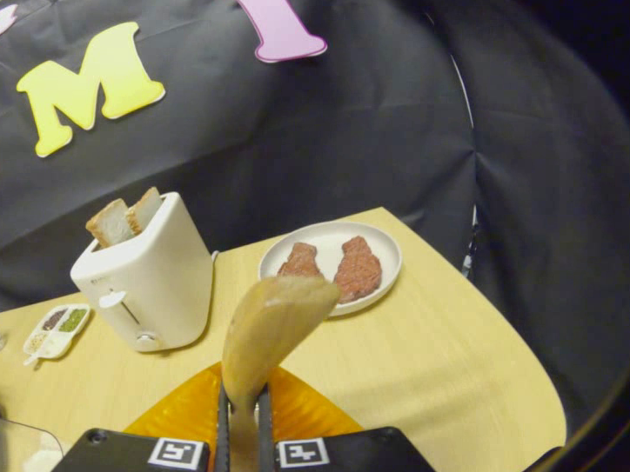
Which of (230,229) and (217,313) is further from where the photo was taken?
(230,229)

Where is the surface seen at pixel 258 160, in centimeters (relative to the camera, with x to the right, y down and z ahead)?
(-11.5, -18.8, 58.2)

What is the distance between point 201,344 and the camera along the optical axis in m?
0.307

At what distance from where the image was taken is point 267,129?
0.560 metres

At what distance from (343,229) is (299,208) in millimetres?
218

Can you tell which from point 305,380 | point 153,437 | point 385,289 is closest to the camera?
point 153,437

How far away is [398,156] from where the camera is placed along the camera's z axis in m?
0.671

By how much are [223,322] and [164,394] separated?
0.443ft

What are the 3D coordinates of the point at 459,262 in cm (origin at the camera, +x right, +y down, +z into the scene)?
(51.0, 9.1, 88.0)

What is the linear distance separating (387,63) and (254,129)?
40.1cm

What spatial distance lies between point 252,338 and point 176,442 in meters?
0.048

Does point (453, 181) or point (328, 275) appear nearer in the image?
point (328, 275)

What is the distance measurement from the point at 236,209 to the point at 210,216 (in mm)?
62

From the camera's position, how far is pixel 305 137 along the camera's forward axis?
0.593 metres

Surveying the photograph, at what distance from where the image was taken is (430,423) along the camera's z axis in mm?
179

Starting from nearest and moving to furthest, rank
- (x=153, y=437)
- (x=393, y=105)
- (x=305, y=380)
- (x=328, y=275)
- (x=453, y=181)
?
(x=153, y=437), (x=305, y=380), (x=328, y=275), (x=393, y=105), (x=453, y=181)

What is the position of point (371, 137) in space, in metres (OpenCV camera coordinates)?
(0.147, -0.265, 0.633)

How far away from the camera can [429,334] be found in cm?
27.5

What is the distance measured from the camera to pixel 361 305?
316mm

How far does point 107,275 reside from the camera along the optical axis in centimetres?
22.7

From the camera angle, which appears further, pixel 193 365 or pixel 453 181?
pixel 453 181

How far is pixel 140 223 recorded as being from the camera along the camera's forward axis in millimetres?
293

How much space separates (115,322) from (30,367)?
298 mm
